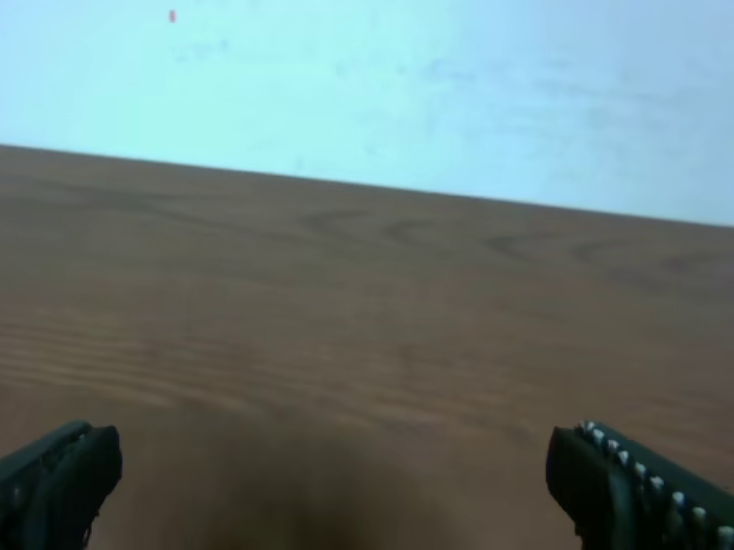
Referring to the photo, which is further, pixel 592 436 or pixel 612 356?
pixel 612 356

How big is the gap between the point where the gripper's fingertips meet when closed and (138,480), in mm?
241

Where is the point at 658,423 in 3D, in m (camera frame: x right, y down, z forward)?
(0.213, 0.110, 0.375)

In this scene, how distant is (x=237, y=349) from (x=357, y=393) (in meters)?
0.097

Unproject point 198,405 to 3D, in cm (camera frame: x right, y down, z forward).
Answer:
(-11.4, 8.8, 32.8)

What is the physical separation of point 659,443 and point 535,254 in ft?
0.756

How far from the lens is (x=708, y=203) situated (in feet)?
2.083

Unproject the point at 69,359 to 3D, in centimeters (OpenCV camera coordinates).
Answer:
(-21.3, 6.1, 34.2)

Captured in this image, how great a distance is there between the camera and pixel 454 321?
43.5cm

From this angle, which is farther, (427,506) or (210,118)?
(210,118)

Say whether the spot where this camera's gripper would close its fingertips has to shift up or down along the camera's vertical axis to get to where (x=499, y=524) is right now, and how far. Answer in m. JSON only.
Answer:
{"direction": "down", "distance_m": 0.113}

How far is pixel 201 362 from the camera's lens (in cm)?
35.7

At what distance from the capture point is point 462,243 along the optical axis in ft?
1.764

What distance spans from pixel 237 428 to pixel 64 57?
0.461 meters

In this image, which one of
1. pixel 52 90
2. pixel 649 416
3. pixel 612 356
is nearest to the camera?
pixel 649 416

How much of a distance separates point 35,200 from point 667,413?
60.7cm

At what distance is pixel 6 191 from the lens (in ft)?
1.632

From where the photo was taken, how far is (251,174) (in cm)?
59.5

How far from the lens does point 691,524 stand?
0.063m

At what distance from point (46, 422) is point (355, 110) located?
42.1 centimetres

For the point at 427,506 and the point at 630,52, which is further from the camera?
the point at 630,52

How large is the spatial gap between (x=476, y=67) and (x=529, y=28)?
62mm

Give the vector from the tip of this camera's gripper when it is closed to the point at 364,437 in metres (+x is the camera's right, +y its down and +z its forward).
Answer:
(0.005, 0.074, 0.233)

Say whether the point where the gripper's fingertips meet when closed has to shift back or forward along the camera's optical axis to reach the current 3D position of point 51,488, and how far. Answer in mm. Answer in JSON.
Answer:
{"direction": "back", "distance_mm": 25}

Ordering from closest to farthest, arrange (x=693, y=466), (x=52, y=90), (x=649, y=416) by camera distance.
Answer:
(x=693, y=466), (x=649, y=416), (x=52, y=90)

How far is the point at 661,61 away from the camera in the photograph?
533mm

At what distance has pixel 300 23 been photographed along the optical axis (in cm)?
50.2
